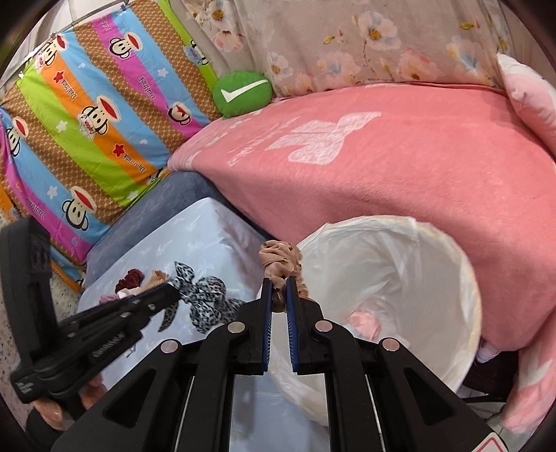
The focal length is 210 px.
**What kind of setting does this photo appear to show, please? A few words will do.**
An indoor room with soft furnishings

**What's the depth to the green check-mark pillow located at (242, 94)?**
101.5 cm

**The pink blanket located at (400, 181) is how far from the camera?**
25.9 cm

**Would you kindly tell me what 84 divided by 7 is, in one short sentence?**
84 divided by 7 is 12.

**At what distance from the camera does the spot at (336, 317) appear?**
38.1 cm

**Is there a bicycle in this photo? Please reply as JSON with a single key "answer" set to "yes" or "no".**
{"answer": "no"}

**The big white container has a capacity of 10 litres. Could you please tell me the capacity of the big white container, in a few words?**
10 litres

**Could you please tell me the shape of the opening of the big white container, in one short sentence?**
The opening of the big white container is round.

